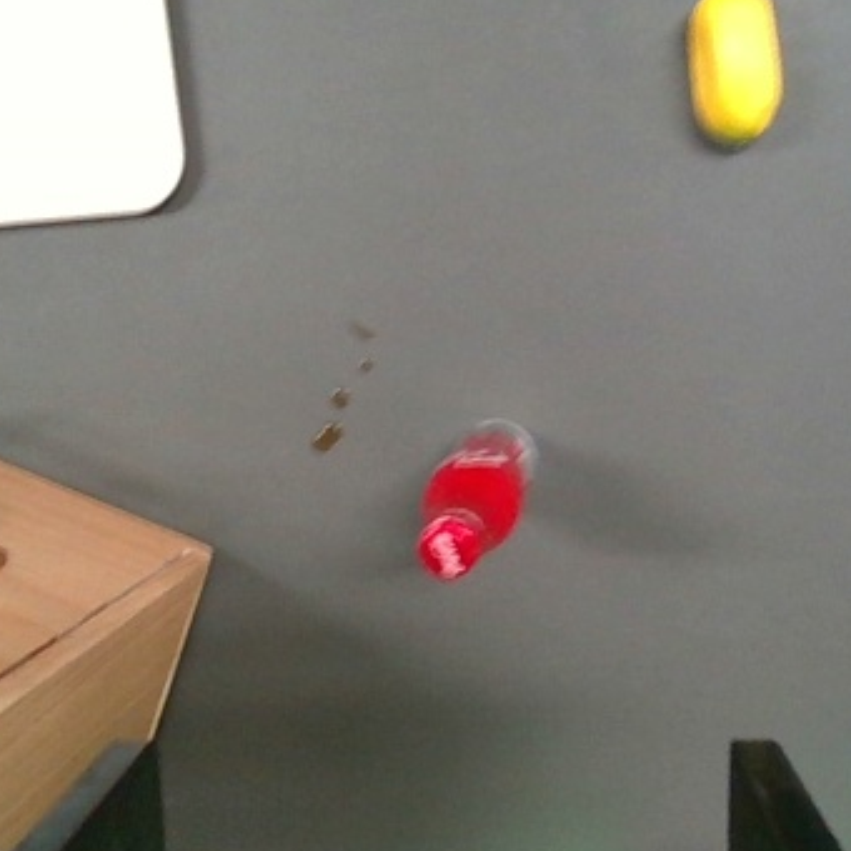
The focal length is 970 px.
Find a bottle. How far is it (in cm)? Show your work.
Location: (474, 496)
Endpoints: (431, 478), (516, 520)
Size in pixels = √((516 − 431)² + (520 − 478)²) = 95 px
Real size ≈ 5.0 cm
Distance = focal length × real size ÷ size in pixels = 970 × 5.0 ÷ 95 = 51.1 cm
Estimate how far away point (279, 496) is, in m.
0.638
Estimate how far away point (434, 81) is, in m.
0.578
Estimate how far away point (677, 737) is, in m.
0.646
